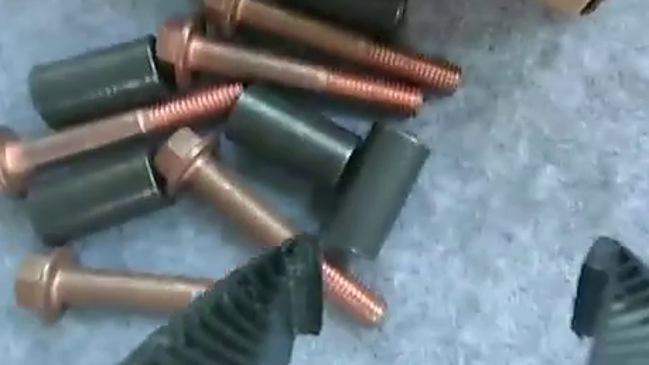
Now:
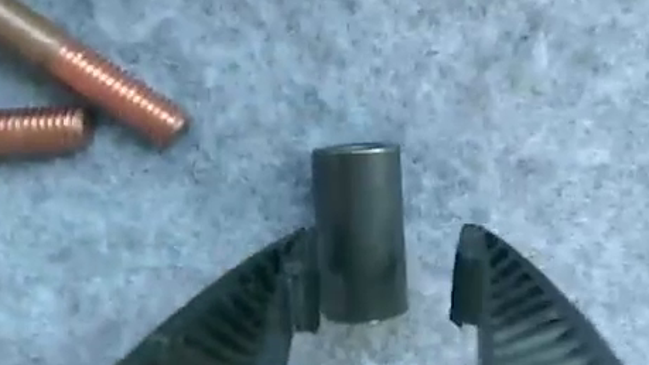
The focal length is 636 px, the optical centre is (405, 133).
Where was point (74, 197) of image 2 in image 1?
hidden
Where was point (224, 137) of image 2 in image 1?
[400, 325]
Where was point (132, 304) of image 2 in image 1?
out of view
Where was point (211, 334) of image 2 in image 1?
on the gripper
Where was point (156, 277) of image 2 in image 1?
out of view
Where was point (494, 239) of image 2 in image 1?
on the gripper
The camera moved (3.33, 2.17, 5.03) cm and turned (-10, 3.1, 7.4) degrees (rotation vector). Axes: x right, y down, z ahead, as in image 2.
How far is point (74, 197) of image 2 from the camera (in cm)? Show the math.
Match in image 1: hidden, so can't triangulate
Depth by eye ≈ 14.1 cm
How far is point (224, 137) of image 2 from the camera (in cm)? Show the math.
Match in image 1: (400, 325)
Lens distortion: small
With the camera's turn undone = (400, 325) rotated by (10, -3.1, -7.4) degrees = (383, 210)
Parallax in x = 383 - 224 = 159 px
Pixels from centre = 383 - 405 = -22 px
Depth = (focal length * move right - pixels from centre * move ahead) / parallax = (636 * 3.33 - (-22) * 5.03) / 159 = (2117.88 - (-110.66)) / 159 = 2228.54 / 159 = 14.0 cm
